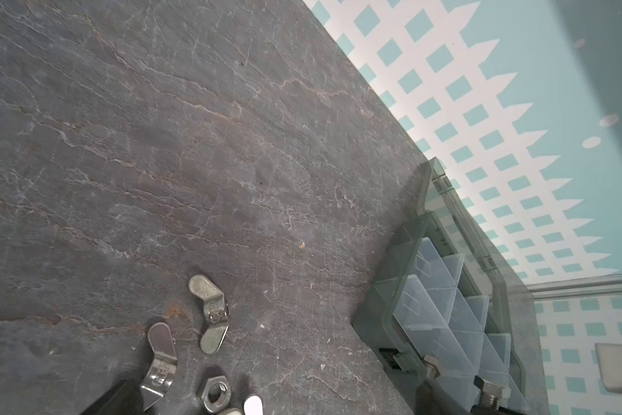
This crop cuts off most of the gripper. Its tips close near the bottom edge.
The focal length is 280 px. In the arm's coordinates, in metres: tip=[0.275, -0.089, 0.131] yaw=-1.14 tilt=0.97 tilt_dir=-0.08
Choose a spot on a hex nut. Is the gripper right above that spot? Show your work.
Hex nut: pixel (215, 391)
Where the gripper would land: (173, 373)
Offset right in the picture ~ 0.037 m
Offset up in the picture ~ -0.015 m
Picture right, in the arm's axes = (cos(yaw), sin(yaw)) = (cos(-1.14), sin(-1.14)) = (0.418, -0.909)
Picture up, in the arm's axes = (-sin(yaw), cos(yaw)) = (0.909, 0.418)
Move = offset right * picture right + offset up * picture up = 0.037 * (0.418, -0.909) + (-0.015) * (0.909, 0.418) = (0.002, -0.040) m
Goal = tip + move = (0.275, -0.089) + (0.002, -0.040) = (0.277, -0.129) m
Length of the move = sqrt(0.002**2 + (-0.040)**2) = 0.040 m
Lined up (within 0.02 m)? 0.040 >= 0.02, so no
